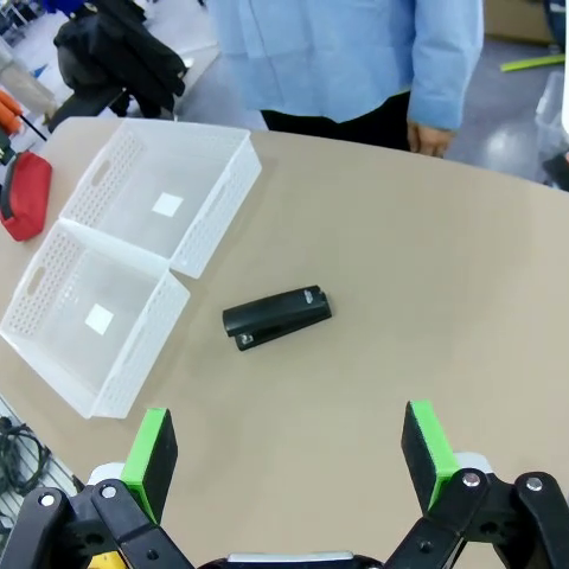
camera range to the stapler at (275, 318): 46.4 centimeters
